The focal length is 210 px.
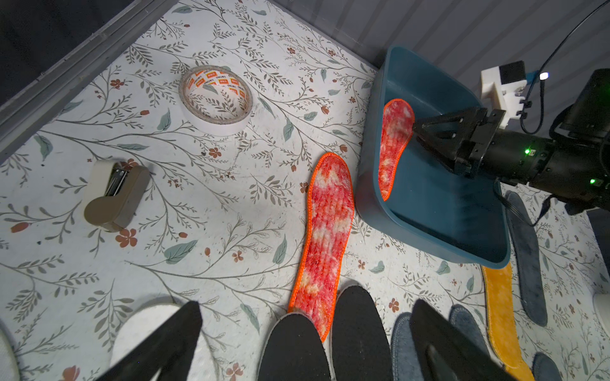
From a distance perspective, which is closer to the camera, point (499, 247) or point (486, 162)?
point (486, 162)

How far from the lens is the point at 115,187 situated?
8.13 inches

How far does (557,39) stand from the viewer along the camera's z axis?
386 mm

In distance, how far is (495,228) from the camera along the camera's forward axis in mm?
336

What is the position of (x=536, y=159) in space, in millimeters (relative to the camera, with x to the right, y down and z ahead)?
(271, -34, 249)

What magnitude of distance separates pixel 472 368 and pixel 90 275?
0.910 ft

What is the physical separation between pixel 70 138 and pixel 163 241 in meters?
0.140

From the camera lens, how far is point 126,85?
263 millimetres

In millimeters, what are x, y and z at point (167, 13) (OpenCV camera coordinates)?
(-208, -249, 321)

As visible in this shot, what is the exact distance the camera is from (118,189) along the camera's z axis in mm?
207

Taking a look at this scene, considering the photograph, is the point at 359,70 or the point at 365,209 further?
the point at 359,70

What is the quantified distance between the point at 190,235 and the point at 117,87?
193 millimetres

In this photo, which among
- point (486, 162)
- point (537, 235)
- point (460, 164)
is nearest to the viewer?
point (486, 162)

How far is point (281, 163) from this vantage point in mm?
307

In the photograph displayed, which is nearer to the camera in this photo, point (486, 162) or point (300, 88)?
point (486, 162)

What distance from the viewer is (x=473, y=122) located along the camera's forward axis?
28.6 cm

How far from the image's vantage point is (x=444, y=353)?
0.073 meters

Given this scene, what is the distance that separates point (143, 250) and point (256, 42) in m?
0.344

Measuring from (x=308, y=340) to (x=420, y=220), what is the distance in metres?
0.254

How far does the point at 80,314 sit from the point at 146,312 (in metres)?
0.053

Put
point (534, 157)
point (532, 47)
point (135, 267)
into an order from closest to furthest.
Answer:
point (135, 267) → point (534, 157) → point (532, 47)

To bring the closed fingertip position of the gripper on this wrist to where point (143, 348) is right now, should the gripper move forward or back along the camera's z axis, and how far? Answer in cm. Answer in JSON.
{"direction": "back", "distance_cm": 2.8}

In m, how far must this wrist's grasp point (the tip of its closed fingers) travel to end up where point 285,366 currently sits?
0.171

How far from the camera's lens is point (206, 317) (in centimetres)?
21.5

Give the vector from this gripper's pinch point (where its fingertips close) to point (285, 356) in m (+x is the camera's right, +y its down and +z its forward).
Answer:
(-0.021, 0.111, 0.126)

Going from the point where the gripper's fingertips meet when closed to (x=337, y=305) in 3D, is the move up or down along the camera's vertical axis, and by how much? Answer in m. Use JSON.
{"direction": "down", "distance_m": 0.082}

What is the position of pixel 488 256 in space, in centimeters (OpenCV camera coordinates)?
(28.0, 9.4, 32.4)
